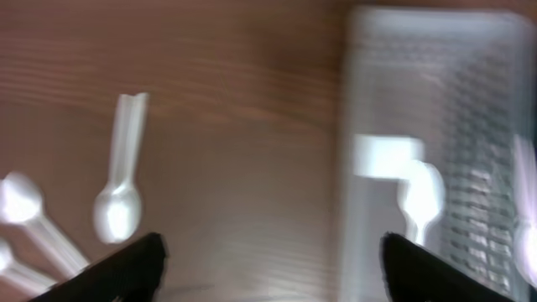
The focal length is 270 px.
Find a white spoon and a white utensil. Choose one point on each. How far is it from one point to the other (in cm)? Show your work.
White spoon: at (420, 198), depth ≈ 29.2 cm
White utensil: at (118, 201), depth ≈ 30.5 cm
Gap across the image ≈ 33.3 cm
Depth gap = 30.5 − 29.2 = 1.3 cm
Straight-line distance = √(gap across the image² + depth gap²) = √(33.3² + 1.3²) = 33.3 cm
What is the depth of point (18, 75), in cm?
32.3
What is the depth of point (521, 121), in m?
0.291
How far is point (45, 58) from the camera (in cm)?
32.2
